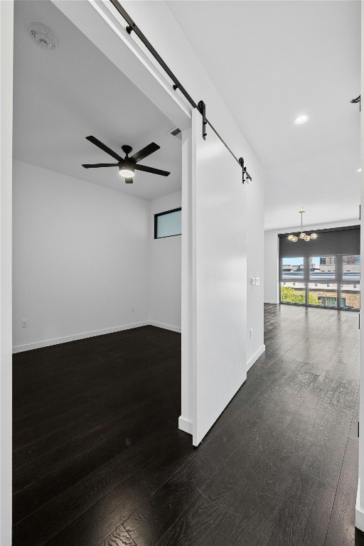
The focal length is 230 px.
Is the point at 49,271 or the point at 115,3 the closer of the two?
the point at 115,3

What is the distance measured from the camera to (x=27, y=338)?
3.51m

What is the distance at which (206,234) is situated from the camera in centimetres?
169

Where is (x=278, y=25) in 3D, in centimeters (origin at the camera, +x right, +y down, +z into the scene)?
(63, -162, 149)

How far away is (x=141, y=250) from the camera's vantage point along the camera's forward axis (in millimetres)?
5148

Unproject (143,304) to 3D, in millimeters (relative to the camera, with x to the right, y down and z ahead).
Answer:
(-866, 720, 5195)

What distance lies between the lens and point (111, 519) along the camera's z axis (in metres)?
1.09

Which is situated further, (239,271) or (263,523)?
(239,271)

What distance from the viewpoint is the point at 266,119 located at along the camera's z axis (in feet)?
7.89

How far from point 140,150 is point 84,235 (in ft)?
6.61

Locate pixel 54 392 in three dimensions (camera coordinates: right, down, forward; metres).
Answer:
(-1.27, 1.19, 2.27)

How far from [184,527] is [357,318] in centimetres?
694

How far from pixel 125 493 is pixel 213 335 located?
105 centimetres

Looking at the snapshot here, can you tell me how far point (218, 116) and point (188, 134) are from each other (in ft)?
1.97

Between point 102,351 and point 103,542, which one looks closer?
point 103,542

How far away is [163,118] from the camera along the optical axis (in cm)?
244

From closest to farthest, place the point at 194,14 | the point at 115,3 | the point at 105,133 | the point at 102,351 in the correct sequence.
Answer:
the point at 115,3 < the point at 194,14 < the point at 105,133 < the point at 102,351

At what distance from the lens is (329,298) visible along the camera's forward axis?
25.2 feet

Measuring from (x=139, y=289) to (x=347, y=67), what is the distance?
4.48 meters

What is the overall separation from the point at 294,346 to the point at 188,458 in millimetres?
2832

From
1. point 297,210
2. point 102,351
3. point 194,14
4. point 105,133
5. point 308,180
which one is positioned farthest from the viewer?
point 297,210

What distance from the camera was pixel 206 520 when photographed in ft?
3.58

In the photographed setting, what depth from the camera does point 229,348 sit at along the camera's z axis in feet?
6.76
